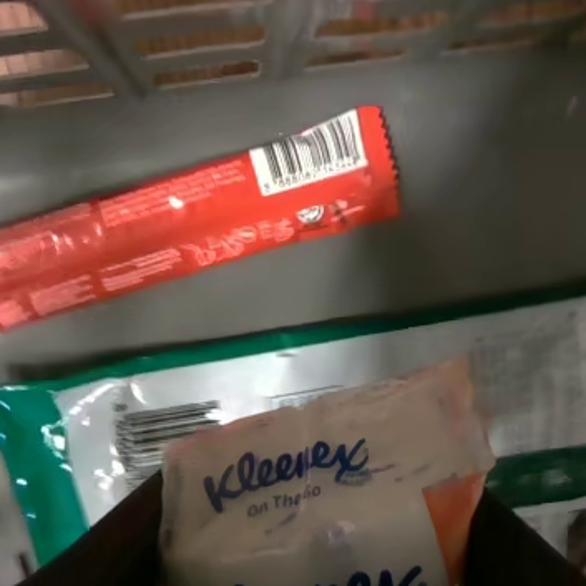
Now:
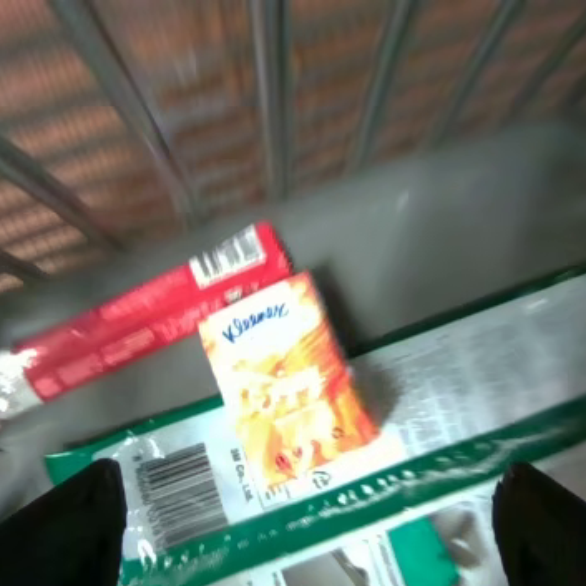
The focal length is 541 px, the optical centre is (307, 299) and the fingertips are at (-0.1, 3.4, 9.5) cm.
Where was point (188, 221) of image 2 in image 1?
[265, 71]
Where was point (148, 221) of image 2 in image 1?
[204, 59]
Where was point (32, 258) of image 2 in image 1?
out of view
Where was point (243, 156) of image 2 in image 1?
out of view
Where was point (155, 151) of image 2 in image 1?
out of view
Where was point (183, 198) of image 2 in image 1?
[279, 27]
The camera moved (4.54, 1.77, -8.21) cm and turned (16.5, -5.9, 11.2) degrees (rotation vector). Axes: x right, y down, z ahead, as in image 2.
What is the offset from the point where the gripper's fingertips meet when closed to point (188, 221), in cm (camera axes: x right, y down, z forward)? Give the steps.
Same point in image 1: (265, 71)
Lens distortion: small
With the camera's turn undone = (265, 71) rotated by (-16.5, 5.9, -11.2) degrees = (296, 245)
Shift in x = 296 - 188 = 108 px
Pixels from centre = 296 - 307 = -11 px
Depth = (focal length * move right - pixels from centre * move ahead) / shift = (541 * 4.54 - (-11) * (-8.21)) / 108 = (2456.14 - 90.31) / 108 = 2365.83 / 108 = 21.9 cm
Right of the camera = (x - centre x) * depth / focal length = (188 - 307) * 21.9 / 541 = -4.8 cm
Down from the camera = (y - centre y) * depth / focal length = (221 - 299) * 21.9 / 541 = -3.2 cm
Offset = (right, down, depth) - fingertips = (-4.8, -3.2, 21.9) - (-0.1, 3.4, 9.5) = (-4.7, -6.6, 12.4) cm
Would closing now pinch that exact spot? no
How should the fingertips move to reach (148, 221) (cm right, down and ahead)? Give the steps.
Same point in image 1: (204, 59)
Lens distortion: small
With the camera's turn undone = (204, 59) rotated by (-16.5, 5.9, -11.2) degrees = (240, 247)
Shift in x = 240 - 148 = 92 px
Pixels from centre = 240 - 307 = -67 px
Depth = (focal length * move right - pixels from centre * move ahead) / shift = (541 * 4.54 - (-67) * (-8.21)) / 92 = (2456.14 - 550.07) / 92 = 1906.07 / 92 = 20.7 cm
Right of the camera = (x - centre x) * depth / focal length = (148 - 307) * 20.7 / 541 = -6.1 cm
Down from the camera = (y - centre y) * depth / focal length = (221 - 299) * 20.7 / 541 = -3.0 cm
Offset = (right, down, depth) - fingertips = (-6.1, -3.0, 20.7) - (-0.1, 3.4, 9.5) = (-6.0, -6.4, 11.2) cm
Would closing now pinch that exact spot? no
